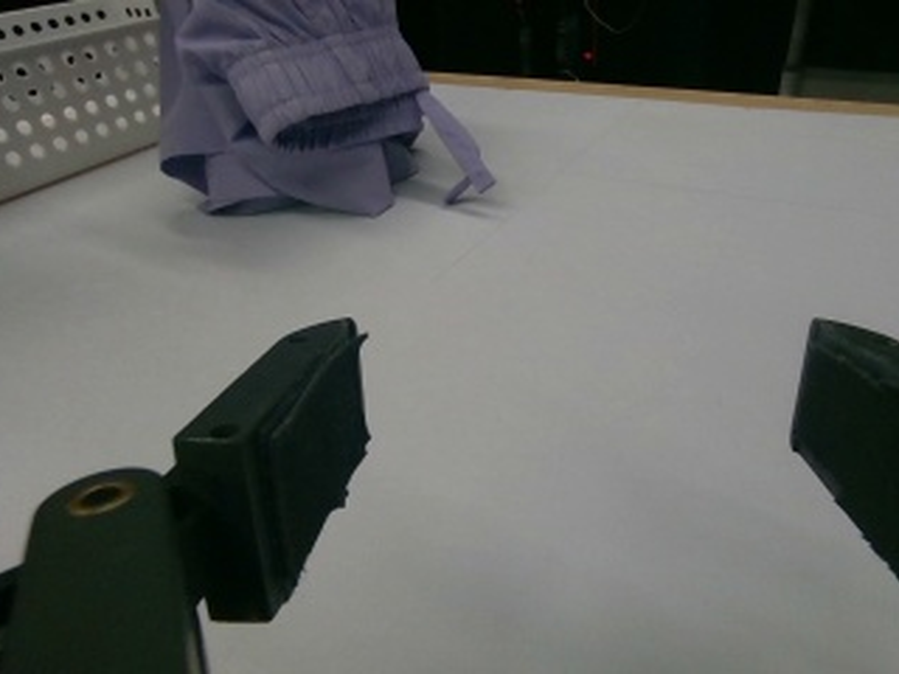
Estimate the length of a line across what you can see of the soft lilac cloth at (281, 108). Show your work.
Actual size ≈ 14.9 cm
Edge pixels: (164, 108), (442, 108)
Size in pixels = 442 − 164 = 278 px
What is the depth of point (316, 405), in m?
0.08
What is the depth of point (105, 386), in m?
0.23
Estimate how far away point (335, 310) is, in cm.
26.3
